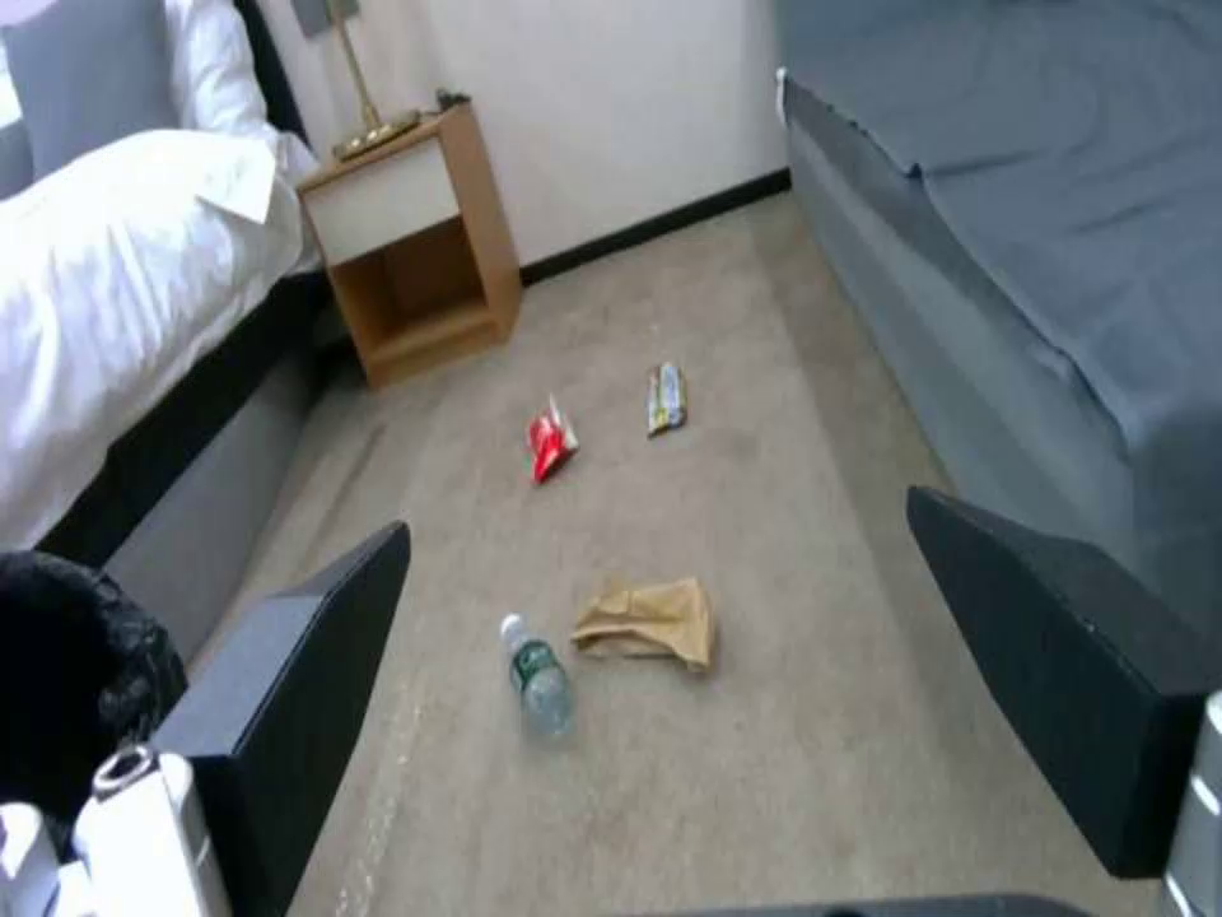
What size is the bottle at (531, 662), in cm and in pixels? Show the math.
Real span ≈ 15.4 cm
Edges: (513, 614), (560, 734)
Span in pixels = √((560 - 513)² + (734 - 614)²) = 129 px
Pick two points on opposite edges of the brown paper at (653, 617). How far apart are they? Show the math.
Real span ≈ 15.9 cm
Edges: (588, 608), (714, 627)
Span in pixels = √((714 - 588)² + (627 - 608)²) = 127 px
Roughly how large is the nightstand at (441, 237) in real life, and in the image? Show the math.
Real span ≈ 48.0 cm
Edges: (329, 277), (503, 216)
Span in pixels = √((503 - 329)² + (277 - 216)²) = 184 px
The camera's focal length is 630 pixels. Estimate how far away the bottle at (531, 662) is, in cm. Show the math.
Depth = focal length · real span / span in pixels = 630 · 15.4 / 129 = 75.2 cm
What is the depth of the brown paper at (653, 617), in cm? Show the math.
Depth = focal length · real span / span in pixels = 630 · 15.9 / 127 = 78.9 cm
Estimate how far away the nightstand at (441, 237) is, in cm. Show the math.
Depth = focal length · real span / span in pixels = 630 · 48.0 / 184 = 164.3 cm
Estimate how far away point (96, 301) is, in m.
0.996
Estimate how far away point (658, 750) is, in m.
0.676
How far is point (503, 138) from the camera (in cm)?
177.9
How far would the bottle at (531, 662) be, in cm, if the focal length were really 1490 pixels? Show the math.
Depth = focal length · real span / span in pixels = 1490 · 15.4 / 129 = 177.9 cm
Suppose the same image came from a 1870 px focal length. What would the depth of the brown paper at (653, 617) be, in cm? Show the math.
Depth = focal length · real span / span in pixels = 1870 · 15.9 / 127 = 234.1 cm
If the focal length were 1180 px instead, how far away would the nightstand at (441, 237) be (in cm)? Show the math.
Depth = focal length · real span / span in pixels = 1180 · 48.0 / 184 = 307.8 cm
